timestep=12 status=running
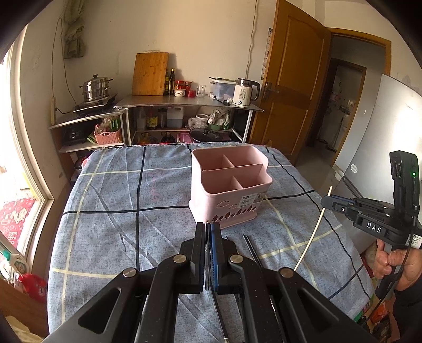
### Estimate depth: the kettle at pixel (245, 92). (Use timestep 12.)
112 cm

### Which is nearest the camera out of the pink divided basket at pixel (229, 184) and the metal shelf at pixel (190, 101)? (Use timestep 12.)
the pink divided basket

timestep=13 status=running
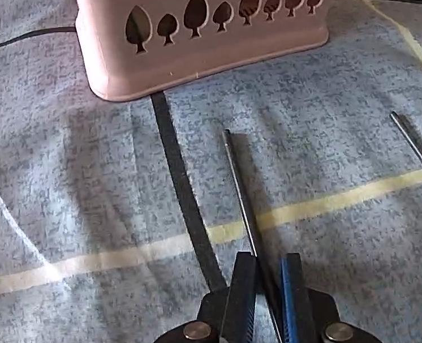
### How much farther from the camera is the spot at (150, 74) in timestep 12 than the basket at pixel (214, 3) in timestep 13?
101 cm

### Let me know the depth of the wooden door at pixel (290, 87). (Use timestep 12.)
123 cm

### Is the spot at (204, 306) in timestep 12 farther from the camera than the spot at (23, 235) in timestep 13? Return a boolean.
true

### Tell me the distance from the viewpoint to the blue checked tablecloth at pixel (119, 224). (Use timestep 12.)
30 cm

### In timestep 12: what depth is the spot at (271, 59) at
103 cm

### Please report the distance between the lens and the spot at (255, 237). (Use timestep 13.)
13 cm

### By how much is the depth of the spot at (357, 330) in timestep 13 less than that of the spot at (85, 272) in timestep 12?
13 cm

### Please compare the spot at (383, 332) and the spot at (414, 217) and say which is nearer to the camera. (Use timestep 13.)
the spot at (383, 332)

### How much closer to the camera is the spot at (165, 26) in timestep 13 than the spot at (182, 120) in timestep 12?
133 cm

